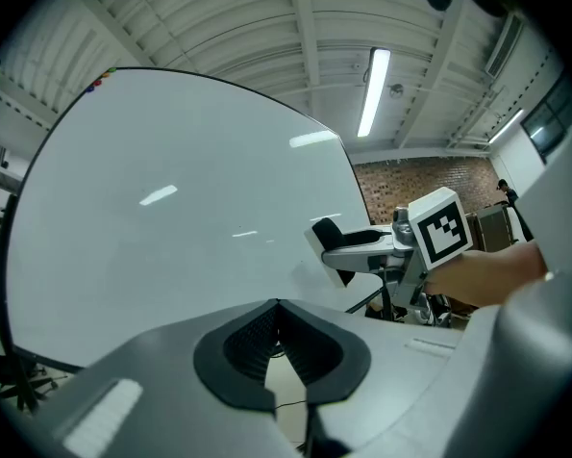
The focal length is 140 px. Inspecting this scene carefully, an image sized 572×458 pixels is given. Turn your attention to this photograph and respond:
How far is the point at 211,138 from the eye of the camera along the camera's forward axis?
318 mm

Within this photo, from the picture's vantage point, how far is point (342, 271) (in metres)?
0.209

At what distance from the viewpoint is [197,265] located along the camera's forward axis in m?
0.229

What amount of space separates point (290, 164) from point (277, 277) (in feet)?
1.166

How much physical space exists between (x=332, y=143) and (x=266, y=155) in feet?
1.657

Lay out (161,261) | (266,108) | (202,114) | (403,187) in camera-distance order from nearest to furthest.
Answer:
1. (161,261)
2. (202,114)
3. (266,108)
4. (403,187)

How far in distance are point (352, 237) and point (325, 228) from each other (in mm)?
64

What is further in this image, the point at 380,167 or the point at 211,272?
the point at 380,167

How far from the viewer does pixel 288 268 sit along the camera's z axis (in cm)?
33.4

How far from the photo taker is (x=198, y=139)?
0.296 m

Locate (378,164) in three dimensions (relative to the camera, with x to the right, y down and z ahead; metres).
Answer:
(1.884, -1.320, 2.562)

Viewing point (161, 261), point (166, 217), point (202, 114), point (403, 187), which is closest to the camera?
point (161, 261)

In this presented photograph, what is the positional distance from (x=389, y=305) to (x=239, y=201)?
31.11 inches

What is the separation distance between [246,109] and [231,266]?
0.537 metres

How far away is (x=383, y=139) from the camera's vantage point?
258.1 cm

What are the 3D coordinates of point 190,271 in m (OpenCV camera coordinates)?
(-0.166, 0.075, 0.219)

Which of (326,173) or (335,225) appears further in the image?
(326,173)

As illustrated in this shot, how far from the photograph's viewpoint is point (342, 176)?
65.1 centimetres

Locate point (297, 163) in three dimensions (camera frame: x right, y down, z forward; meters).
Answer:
(0.041, -0.229, 0.480)

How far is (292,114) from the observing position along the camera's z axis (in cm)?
59.9

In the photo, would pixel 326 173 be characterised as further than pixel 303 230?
Yes

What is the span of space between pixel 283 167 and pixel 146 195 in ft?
1.188

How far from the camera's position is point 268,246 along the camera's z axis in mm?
321
